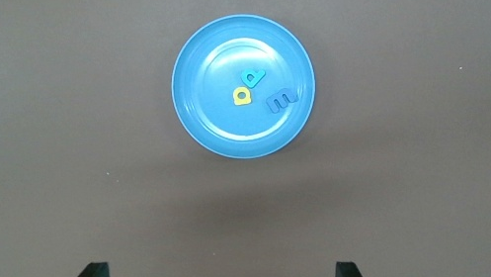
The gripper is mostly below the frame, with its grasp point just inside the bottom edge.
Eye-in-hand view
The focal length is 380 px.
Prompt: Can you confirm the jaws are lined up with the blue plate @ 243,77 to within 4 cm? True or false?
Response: false

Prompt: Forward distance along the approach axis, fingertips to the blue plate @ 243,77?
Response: 38.5 cm

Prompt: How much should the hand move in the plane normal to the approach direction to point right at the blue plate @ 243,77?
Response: 0.3 cm to the right, then 9.7 cm up

